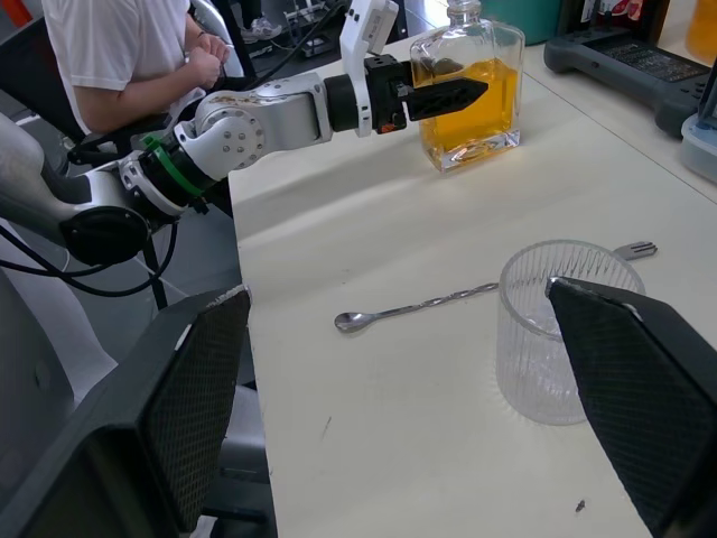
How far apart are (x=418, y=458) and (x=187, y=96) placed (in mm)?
947

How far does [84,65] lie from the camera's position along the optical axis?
86.0 centimetres

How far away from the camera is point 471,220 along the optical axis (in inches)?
15.50

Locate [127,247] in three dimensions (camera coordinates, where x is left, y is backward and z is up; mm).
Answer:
(204, -383, 16)

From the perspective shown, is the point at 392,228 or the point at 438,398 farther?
the point at 392,228

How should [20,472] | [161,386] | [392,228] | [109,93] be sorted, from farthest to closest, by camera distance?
[109,93] → [392,228] → [20,472] → [161,386]

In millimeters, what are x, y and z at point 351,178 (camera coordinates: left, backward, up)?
(9, -471, 93)

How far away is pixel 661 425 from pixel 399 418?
0.231 meters

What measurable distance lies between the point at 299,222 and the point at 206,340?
368 millimetres

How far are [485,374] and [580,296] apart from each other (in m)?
0.218

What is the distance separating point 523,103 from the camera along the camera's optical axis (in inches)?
19.87

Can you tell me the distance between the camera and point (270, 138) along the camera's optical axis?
1.253ft

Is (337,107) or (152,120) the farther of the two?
(152,120)

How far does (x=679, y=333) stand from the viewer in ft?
0.224

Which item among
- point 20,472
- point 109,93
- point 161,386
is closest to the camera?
point 161,386

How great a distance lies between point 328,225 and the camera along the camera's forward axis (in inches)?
16.83

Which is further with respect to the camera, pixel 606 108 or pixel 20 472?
pixel 606 108

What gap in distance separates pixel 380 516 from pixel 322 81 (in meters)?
0.331

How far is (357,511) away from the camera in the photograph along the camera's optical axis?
251 millimetres

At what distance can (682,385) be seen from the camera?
0.062 metres

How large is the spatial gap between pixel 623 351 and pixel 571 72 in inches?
22.07

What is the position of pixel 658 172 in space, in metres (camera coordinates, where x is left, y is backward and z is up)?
(-0.268, -0.388, 0.083)

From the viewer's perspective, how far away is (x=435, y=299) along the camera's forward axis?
0.340m
